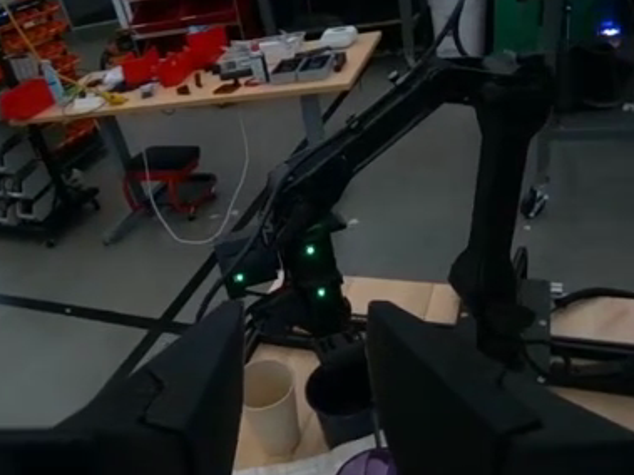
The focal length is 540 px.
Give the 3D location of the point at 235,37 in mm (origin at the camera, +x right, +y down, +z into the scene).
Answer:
(-829, -2014, 5386)

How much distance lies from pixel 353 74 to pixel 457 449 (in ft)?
7.909

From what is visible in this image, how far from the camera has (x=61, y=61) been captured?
3183mm

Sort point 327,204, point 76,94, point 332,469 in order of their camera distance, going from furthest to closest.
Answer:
point 76,94
point 332,469
point 327,204

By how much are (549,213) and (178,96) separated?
1.863 meters

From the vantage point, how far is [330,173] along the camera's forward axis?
57.4cm

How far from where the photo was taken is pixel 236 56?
282.1 cm

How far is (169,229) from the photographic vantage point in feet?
10.567

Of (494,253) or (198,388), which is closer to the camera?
(198,388)

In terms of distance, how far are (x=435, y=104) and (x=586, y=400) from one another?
1.425 ft

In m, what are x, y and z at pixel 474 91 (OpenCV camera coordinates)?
(0.156, -0.147, 0.558)

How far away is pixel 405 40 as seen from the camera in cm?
505.4

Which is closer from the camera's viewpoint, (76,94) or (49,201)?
(76,94)

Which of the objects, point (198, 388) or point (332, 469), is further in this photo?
point (332, 469)

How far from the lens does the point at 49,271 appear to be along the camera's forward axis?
3070 millimetres

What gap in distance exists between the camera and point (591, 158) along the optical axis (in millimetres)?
3006

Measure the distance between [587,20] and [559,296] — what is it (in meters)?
2.884

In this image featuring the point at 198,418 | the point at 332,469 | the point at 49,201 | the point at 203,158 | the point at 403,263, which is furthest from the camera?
the point at 203,158

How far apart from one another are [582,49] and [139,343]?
2635mm

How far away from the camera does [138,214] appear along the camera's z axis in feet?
11.129

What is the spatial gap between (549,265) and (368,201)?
1.100 m

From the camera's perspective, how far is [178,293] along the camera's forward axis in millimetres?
2677

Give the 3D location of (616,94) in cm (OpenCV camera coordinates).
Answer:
(147.8, -71.1, 281.3)
